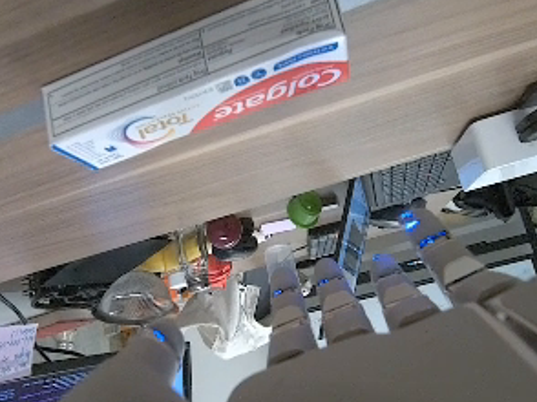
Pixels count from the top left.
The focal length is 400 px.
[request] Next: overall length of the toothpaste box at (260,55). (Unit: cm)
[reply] About 13.9 cm
